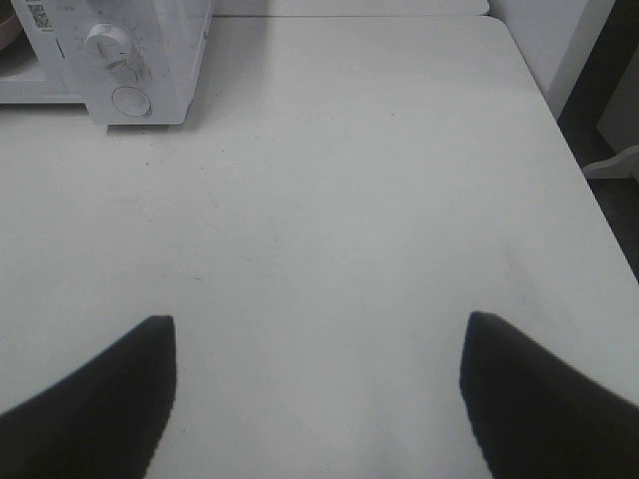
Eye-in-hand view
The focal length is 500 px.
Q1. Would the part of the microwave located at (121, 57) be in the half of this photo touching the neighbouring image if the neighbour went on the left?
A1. yes

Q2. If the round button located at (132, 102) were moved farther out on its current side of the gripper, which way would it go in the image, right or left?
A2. left

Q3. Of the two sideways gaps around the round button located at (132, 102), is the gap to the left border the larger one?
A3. no

